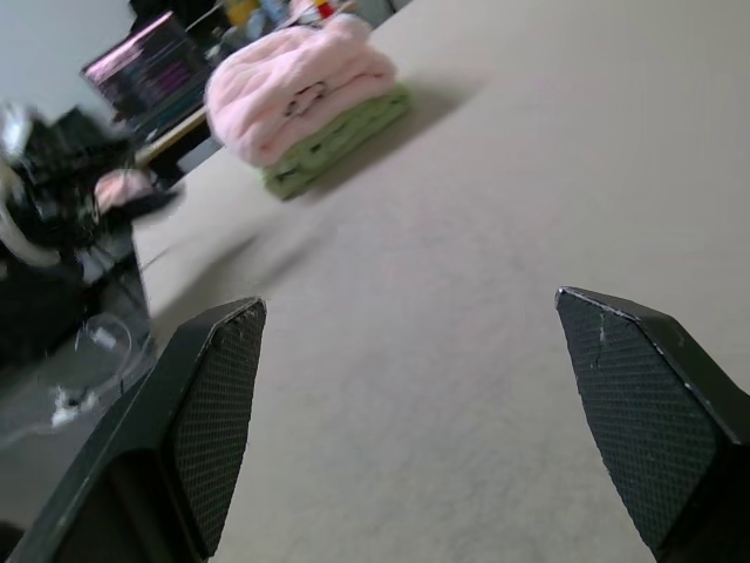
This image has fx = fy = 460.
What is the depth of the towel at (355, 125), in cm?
43.3
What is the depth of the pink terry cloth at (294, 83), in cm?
40.4
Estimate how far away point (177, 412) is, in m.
0.060
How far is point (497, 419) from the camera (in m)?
0.185
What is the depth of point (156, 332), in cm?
38.1
